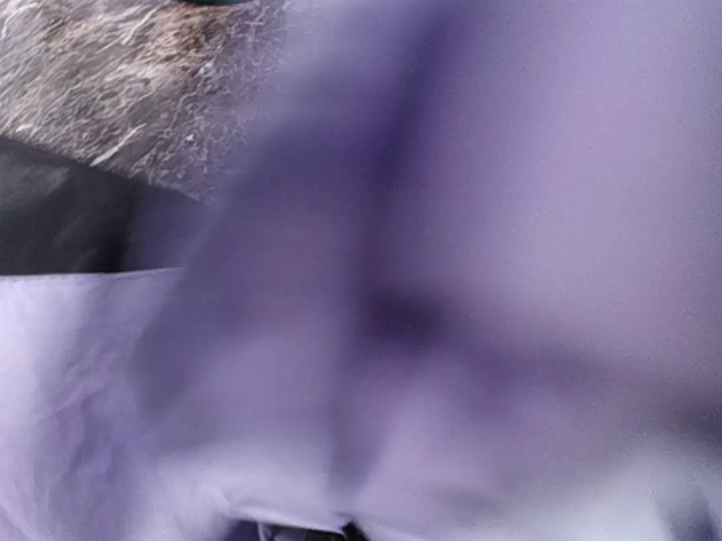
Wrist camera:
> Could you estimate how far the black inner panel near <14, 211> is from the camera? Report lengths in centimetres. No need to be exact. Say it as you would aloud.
Fifteen centimetres.
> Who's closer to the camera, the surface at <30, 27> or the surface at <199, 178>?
The surface at <199, 178>.
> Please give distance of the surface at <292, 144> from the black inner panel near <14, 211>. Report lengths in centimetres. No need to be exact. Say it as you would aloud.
Twelve centimetres.
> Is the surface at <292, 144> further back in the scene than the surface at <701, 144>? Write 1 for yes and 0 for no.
1
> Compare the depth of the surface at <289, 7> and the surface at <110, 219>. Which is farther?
The surface at <289, 7>.
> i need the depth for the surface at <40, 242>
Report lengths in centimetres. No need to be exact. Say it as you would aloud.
Fourteen centimetres.
